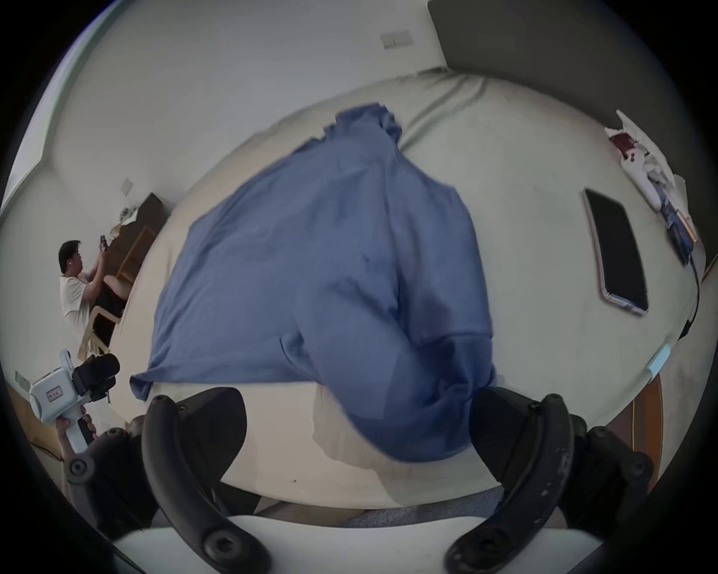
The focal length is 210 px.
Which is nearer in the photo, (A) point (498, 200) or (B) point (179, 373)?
(A) point (498, 200)

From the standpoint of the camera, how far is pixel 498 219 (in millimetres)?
178

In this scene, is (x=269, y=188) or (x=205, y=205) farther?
(x=205, y=205)

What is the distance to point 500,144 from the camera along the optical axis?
0.762 ft

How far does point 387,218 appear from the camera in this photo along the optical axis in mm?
207

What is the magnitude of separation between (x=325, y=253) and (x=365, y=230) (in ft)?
0.160

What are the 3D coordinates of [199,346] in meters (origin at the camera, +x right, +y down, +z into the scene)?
(-0.221, 0.082, 0.234)

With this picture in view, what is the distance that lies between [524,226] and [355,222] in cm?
18.0

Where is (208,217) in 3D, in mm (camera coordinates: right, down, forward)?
(-424, -199, 481)

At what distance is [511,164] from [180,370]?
0.557 meters

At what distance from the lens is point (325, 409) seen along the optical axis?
16.1 centimetres

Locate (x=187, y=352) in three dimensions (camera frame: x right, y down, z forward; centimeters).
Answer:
(-25.4, 9.7, 23.8)

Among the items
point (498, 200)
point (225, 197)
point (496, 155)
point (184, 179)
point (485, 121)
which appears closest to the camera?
point (498, 200)

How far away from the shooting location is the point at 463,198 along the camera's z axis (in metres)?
0.206

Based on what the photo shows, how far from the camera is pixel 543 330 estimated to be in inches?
4.73

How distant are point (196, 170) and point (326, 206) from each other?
156.4 centimetres

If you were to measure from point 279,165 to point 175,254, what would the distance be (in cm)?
42.0

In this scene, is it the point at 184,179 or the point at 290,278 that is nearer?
the point at 290,278

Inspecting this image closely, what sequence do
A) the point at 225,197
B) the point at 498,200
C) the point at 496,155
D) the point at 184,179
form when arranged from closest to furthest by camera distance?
the point at 498,200, the point at 496,155, the point at 225,197, the point at 184,179

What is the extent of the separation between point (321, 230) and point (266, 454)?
253 millimetres

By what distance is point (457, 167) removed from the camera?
233 mm

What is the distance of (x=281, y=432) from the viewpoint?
0.532 feet

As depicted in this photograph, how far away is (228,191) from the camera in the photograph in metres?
0.536
